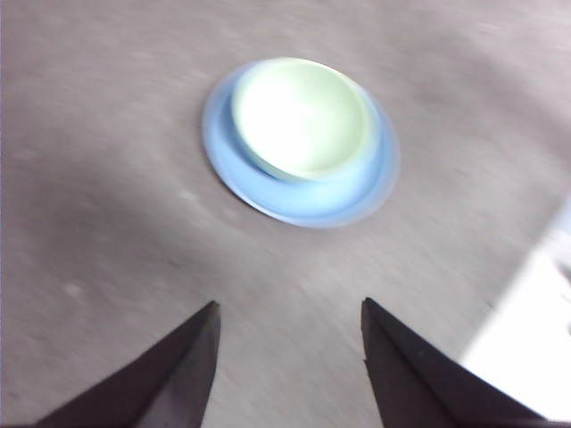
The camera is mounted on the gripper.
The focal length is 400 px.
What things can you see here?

I can see a pale green bowl, a blue plate, a grey surface, part of something white at the right, and two dark gripper fingers.

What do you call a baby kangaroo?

A joey

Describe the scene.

A pale green bowl sits on a blue plate, on a mottled grey surface. Two dark gripper fingers reach in from the bottom edge. Part of something white shows at the lower right, and the view is a bit blurry.

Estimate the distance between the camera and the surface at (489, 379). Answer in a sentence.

It's 0.400 m away.

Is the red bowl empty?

The bowl isn't red, it's pale green, and it looks empty.

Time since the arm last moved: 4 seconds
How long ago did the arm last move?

4 seconds ago

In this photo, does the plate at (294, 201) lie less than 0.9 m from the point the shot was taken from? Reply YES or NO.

YES

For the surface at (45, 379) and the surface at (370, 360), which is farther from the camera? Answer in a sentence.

The surface at (45, 379), it's more distant.

